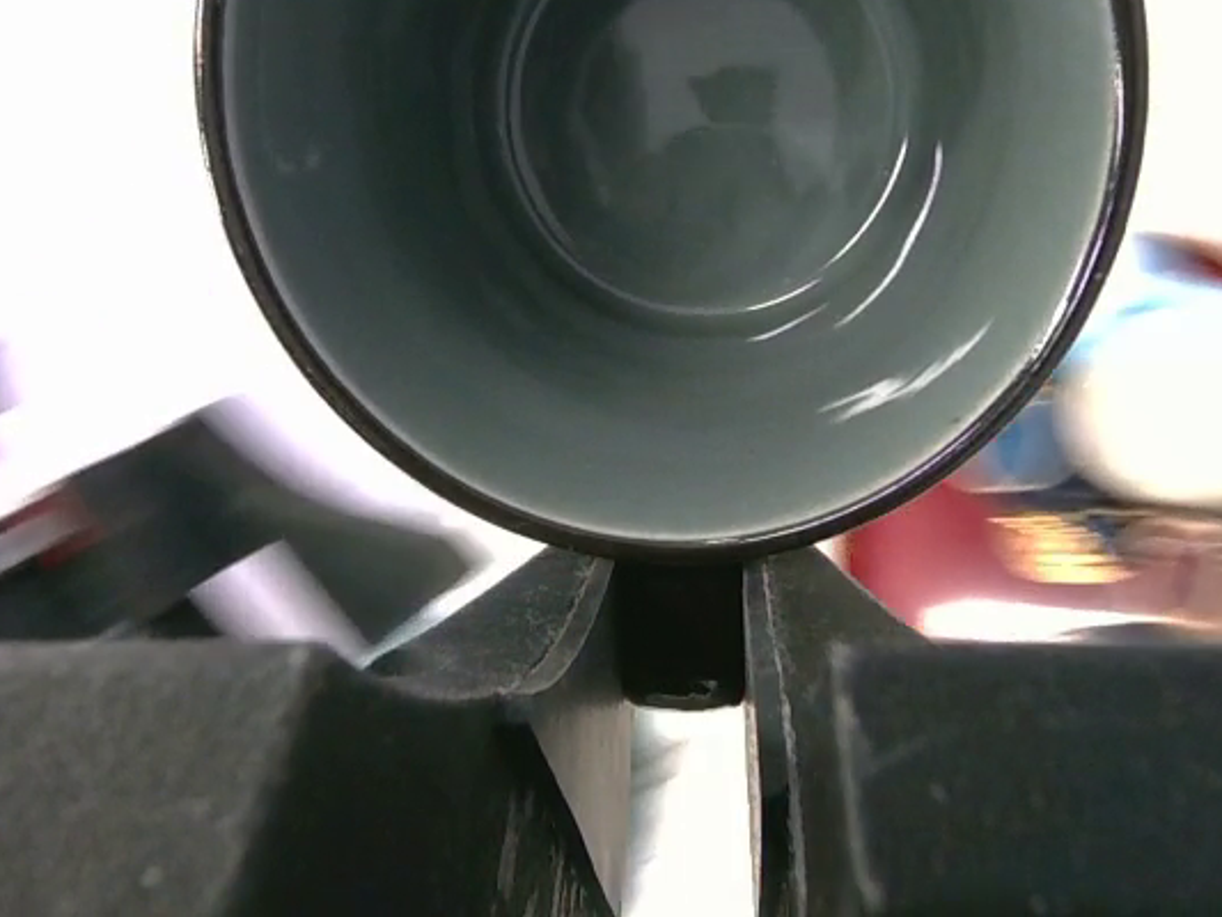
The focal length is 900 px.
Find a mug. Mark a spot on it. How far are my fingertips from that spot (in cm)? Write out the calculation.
Where the fingertips would meet: at (691, 493), depth ≈ 14.9 cm
Mug: at (672, 168), depth ≈ 13.7 cm
Forward = object depth - fingertip depth = 13.7 - 14.9 = -1.2 cm
Right of the fingertips ≈ -0.2 cm
Down from the fingertips ≈ -5.1 cm
Total distance = √(forward² + right² + down²) = √((-1.2)² + (-0.2)² + (-5.1)²) = 5.2 cm
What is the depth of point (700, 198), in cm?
13.8
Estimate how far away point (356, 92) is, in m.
0.11
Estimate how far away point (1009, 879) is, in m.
0.03
